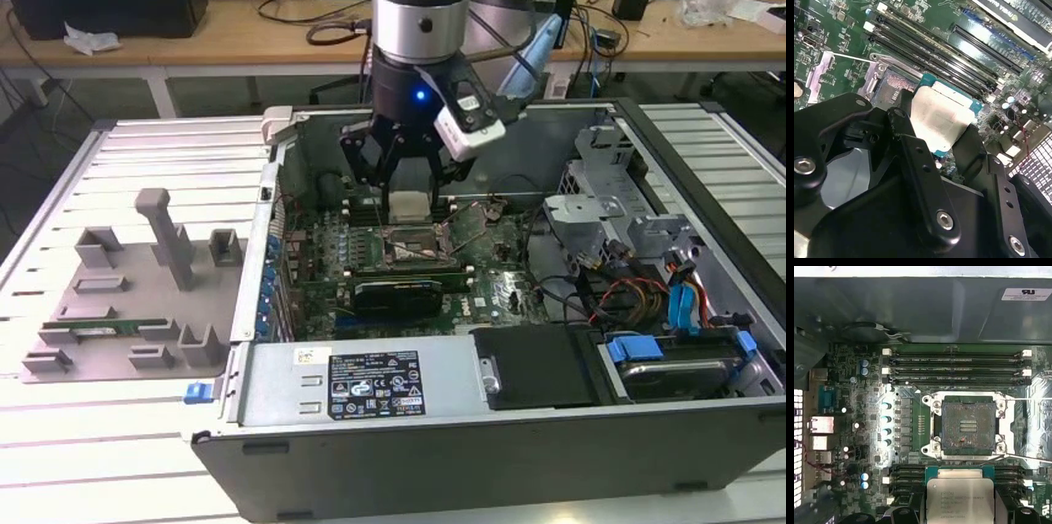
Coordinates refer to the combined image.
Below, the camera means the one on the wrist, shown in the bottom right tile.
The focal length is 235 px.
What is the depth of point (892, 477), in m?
0.25
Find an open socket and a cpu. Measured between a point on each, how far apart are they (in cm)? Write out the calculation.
Open socket: at (966, 425), depth ≈ 25.7 cm
Cpu: at (960, 504), depth ≈ 14.9 cm
Offset across the image ≈ 4.3 cm
Depth offset = 25.7 − 14.9 = 10.8 cm
Distance = √(offset across the image² + depth offset²) = √(4.3² + 10.8²) = 11.6 cm
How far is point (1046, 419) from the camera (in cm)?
26.0
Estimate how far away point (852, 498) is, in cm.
26.1
